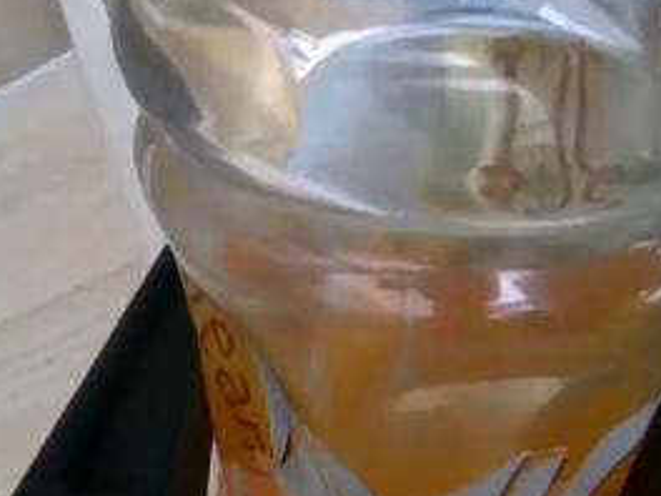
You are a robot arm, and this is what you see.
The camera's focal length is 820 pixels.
> the depth at the point at (x=23, y=296)? Answer in centimetres. Tell me briefly.
Around 33.9 centimetres.
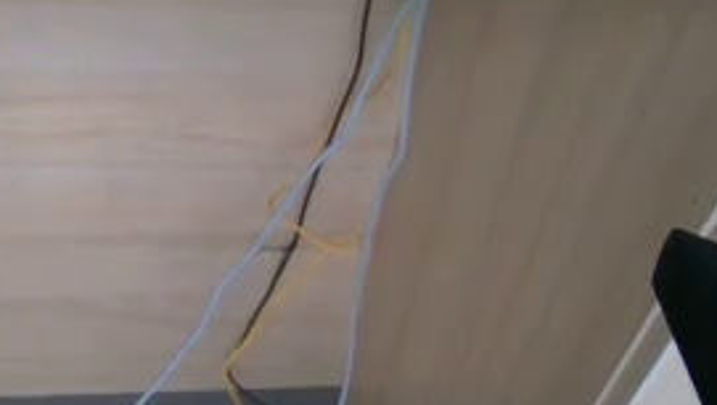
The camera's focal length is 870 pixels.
> the depth at the point at (x=260, y=88)? Answer in centimetres. Tell me briefly.
Around 91.3 centimetres.
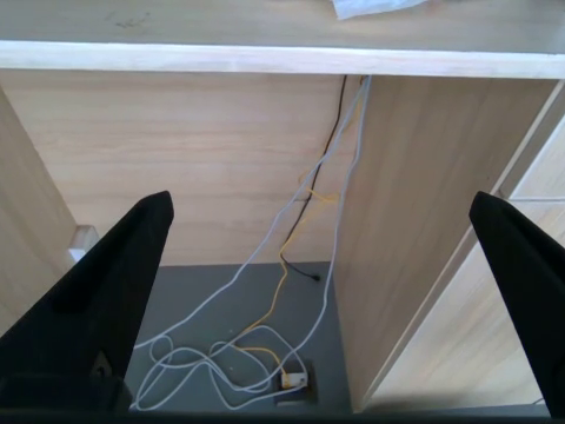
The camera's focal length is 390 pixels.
> the depth at the point at (x=457, y=63)? Answer in centimetres. Tell me briefly.
Around 25.3 centimetres.
